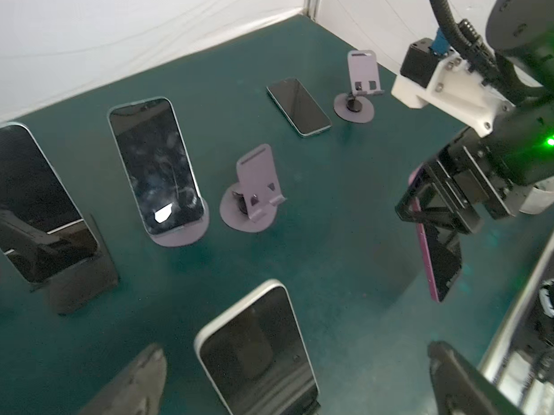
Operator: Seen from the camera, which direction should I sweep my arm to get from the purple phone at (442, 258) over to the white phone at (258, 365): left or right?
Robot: left
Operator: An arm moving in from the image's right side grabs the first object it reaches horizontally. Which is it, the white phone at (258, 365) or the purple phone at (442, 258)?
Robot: the purple phone
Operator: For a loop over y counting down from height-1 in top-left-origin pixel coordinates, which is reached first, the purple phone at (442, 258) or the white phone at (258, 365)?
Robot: the white phone
